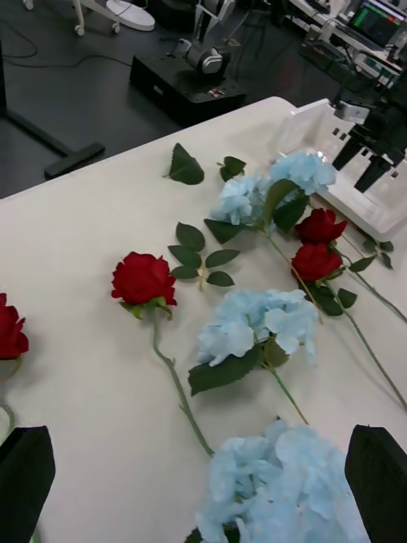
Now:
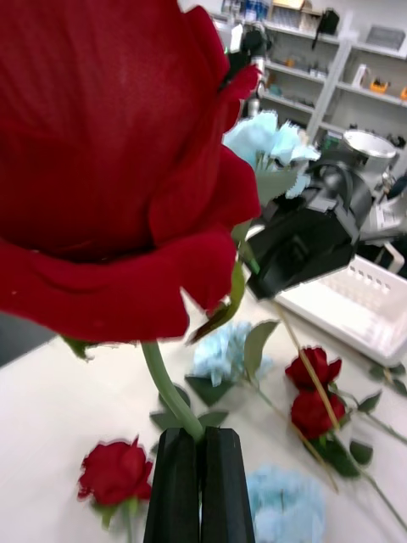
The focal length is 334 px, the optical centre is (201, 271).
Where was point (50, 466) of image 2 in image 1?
[84, 271]
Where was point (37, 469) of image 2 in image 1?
[73, 272]
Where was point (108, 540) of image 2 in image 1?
[137, 328]
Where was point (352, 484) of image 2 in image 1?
[333, 321]
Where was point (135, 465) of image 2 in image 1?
[161, 273]
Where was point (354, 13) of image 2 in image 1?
out of view
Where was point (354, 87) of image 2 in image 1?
out of view
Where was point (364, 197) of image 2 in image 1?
out of view
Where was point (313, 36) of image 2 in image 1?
out of view
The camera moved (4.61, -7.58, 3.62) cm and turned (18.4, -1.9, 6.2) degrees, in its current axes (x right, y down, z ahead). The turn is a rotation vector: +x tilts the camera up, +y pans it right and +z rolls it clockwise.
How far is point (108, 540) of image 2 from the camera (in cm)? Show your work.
In image 1: (137, 328)
Lens distortion: too large to triangulate
Estimated depth ≈ 35.5 cm
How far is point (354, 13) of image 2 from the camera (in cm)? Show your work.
In image 1: out of view, so can't triangulate
Estimated depth ≈ 488.3 cm
